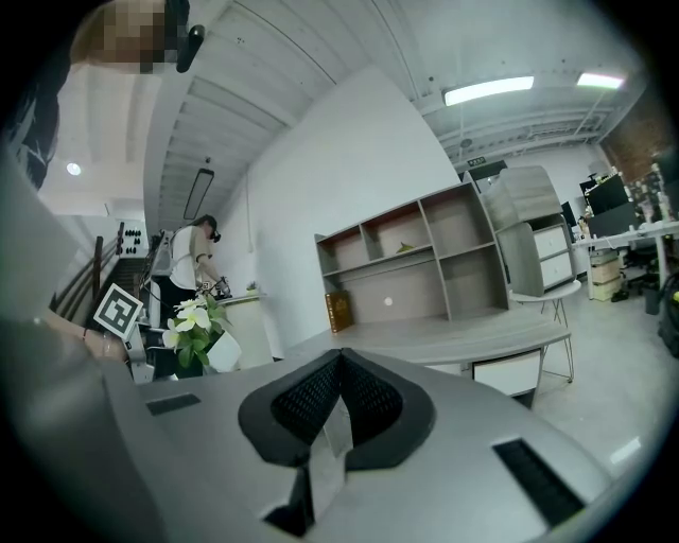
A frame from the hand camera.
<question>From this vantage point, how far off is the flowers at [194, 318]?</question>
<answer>approximately 17.3 centimetres</answer>
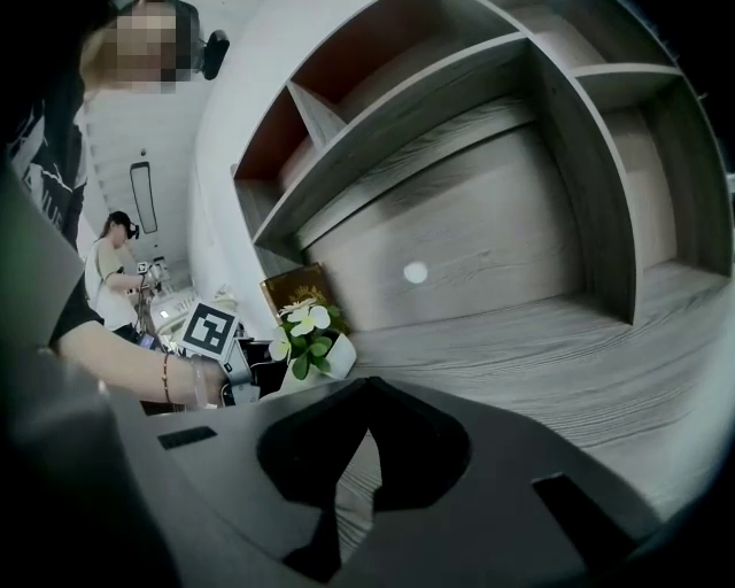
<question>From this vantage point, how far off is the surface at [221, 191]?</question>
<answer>approximately 73.0 centimetres</answer>
